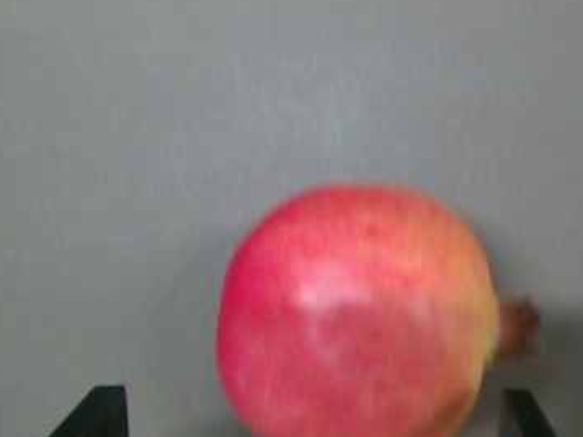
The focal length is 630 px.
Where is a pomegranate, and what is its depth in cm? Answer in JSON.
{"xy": [364, 322], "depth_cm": 15.5}
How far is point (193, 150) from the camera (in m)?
0.231
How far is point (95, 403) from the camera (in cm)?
13.7
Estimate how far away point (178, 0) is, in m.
0.238
